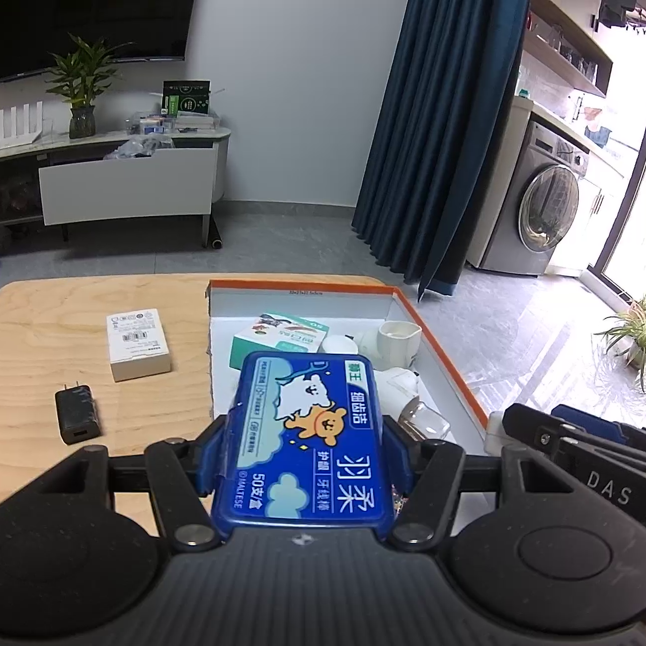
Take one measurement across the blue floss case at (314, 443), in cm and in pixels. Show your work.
Physical size ≈ 5.7 cm
Edges: (220, 446), (382, 442)
Size in pixels = √((382 - 220)² + (446 - 442)²) = 162 px
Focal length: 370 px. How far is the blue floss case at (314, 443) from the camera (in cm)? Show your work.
Distance from the camera = focal length · physical size / size in pixels = 370 · 5.7 / 162 = 13.0 cm
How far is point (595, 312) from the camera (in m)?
1.74
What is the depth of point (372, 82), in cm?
140.5
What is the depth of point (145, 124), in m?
1.07
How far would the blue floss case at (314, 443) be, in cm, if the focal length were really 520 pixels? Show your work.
Distance from the camera = focal length · physical size / size in pixels = 520 · 5.7 / 162 = 18.3 cm
